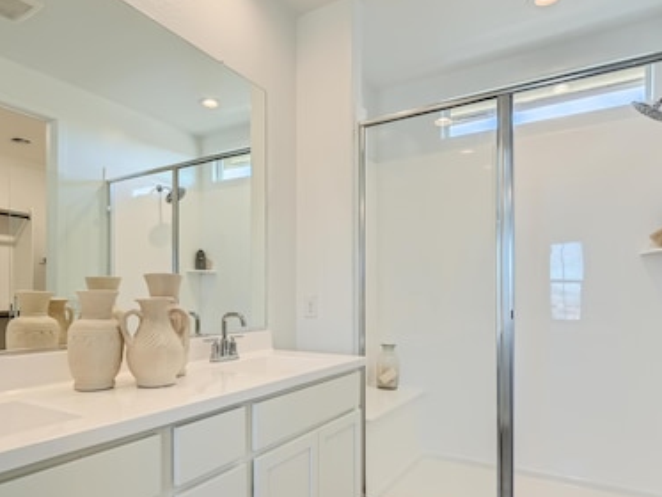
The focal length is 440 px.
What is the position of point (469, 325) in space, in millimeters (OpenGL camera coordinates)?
(894, -519, -2867)

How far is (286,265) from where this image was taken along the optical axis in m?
2.40

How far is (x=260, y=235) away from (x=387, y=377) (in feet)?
4.47

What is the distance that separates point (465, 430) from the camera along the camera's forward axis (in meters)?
2.80

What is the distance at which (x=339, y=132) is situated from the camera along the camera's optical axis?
2.45 meters

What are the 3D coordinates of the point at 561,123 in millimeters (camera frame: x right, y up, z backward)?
(1425, 753, -2926)

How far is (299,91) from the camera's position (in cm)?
259

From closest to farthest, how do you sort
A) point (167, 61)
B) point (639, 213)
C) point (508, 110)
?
1. point (167, 61)
2. point (508, 110)
3. point (639, 213)

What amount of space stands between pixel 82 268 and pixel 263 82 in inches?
54.0

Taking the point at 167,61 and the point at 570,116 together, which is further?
the point at 570,116

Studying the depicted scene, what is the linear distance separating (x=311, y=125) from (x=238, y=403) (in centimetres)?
173

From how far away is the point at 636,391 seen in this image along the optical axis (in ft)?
8.50

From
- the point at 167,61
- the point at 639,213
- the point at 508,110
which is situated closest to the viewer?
the point at 167,61

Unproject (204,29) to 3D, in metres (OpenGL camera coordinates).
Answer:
(-0.57, 0.95, -2.04)

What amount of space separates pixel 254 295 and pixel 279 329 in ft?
0.81

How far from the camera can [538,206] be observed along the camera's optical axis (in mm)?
2965

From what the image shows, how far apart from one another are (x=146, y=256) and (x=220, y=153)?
65cm

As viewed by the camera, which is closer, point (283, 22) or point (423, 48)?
point (283, 22)

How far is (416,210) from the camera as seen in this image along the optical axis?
10.2 ft

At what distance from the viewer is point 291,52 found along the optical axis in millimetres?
2591

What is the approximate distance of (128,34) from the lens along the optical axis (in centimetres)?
172

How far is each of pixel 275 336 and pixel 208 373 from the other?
74 centimetres

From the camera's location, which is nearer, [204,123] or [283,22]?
[204,123]
